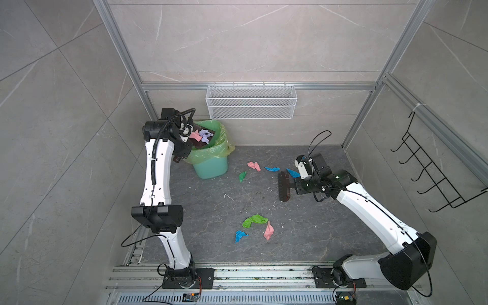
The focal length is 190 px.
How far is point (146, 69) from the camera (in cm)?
88.0
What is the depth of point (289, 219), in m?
0.920
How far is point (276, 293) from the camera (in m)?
0.722
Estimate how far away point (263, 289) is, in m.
0.734
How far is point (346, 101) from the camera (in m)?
1.025
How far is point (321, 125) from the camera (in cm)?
115.5
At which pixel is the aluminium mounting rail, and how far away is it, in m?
(234, 284), 0.743 m
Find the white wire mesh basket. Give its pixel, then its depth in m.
(221, 105), 0.955 m
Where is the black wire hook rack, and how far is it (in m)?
(455, 200), 0.584 m
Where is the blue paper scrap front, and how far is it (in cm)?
(239, 234), 85.2 cm
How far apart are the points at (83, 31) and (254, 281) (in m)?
1.106
